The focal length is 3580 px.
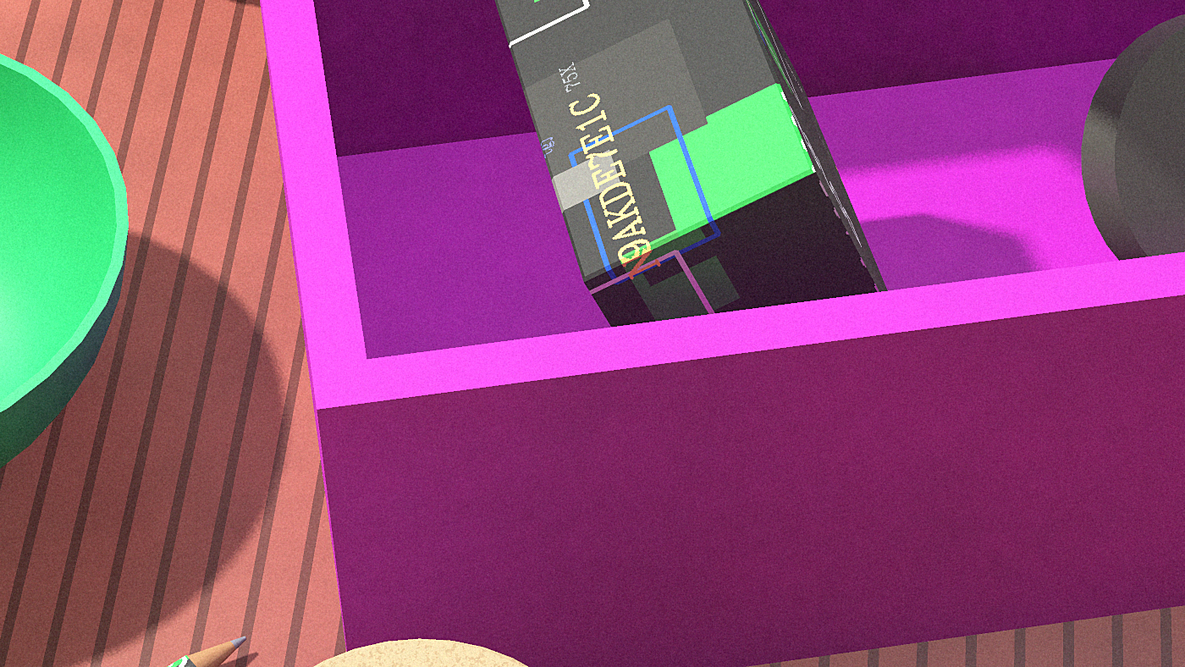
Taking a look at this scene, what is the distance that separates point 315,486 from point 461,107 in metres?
0.126

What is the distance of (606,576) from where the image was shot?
0.847m

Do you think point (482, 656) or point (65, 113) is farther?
point (65, 113)

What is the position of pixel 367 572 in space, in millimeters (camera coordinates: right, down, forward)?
(-52, 56, 832)

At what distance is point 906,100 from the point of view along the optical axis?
3.299 ft

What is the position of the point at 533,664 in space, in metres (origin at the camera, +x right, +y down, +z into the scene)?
(-0.014, 0.081, 0.869)

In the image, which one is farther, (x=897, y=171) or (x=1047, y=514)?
(x=897, y=171)

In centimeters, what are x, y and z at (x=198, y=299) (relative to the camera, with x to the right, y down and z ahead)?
(-10.6, -0.9, 96.7)

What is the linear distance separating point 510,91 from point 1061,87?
0.156 m

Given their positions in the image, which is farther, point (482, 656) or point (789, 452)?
point (789, 452)

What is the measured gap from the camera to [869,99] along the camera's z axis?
100.6cm

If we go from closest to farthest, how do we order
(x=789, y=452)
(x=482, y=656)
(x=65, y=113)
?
(x=482, y=656), (x=789, y=452), (x=65, y=113)

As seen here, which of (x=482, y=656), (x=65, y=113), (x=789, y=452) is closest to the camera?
(x=482, y=656)

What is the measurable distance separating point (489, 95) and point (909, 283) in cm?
12.8

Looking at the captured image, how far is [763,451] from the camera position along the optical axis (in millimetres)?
820

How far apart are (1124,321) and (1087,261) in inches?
6.34

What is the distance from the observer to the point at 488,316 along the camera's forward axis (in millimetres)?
956

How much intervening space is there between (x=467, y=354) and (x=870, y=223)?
212mm

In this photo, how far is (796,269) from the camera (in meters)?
0.835

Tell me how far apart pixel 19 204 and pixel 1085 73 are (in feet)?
0.985

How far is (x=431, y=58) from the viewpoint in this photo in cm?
97.3

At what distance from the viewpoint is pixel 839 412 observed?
2.670ft

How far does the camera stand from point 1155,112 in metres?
0.849
